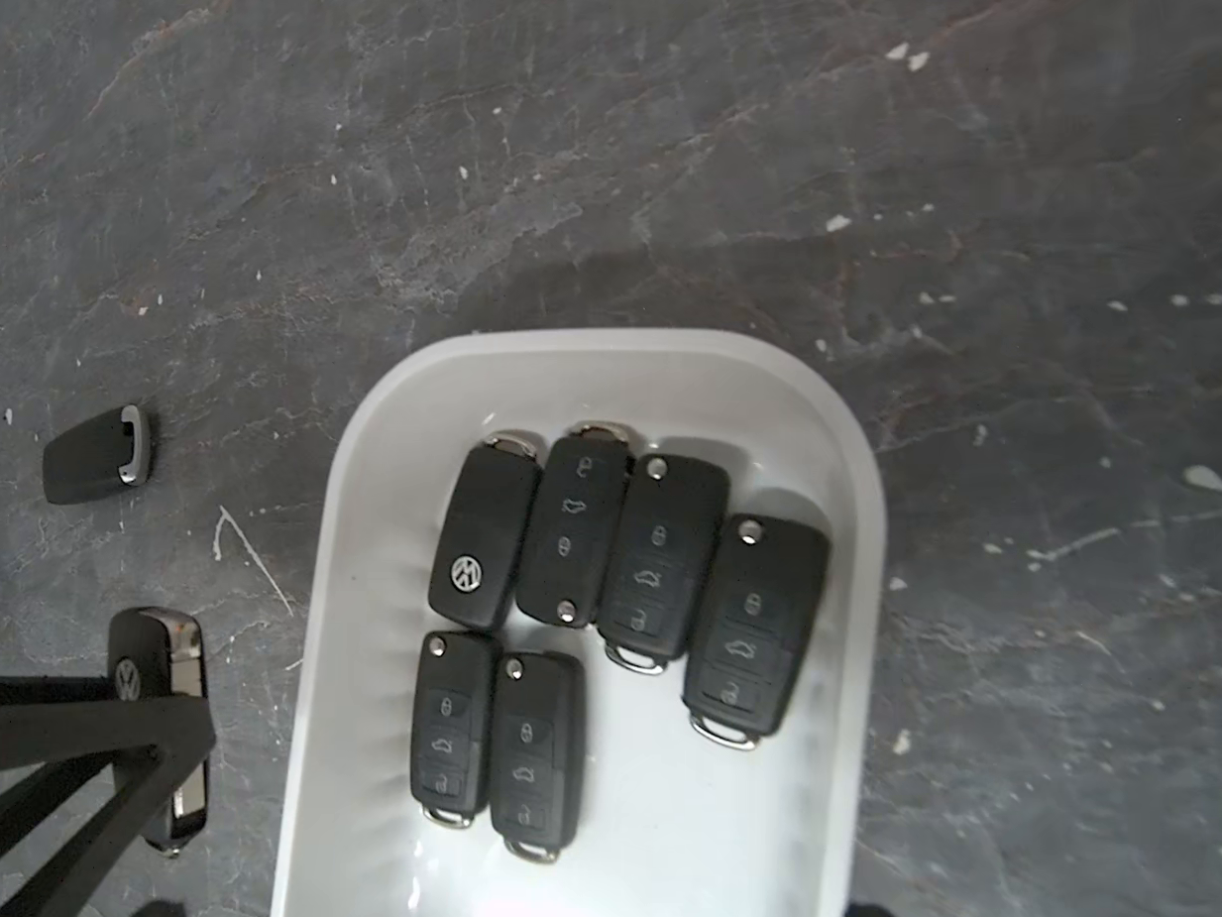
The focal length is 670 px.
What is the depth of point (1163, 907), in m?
0.176
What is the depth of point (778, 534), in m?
0.204
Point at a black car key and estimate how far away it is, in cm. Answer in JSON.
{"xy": [771, 553], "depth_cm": 20.4}
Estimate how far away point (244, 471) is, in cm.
32.8
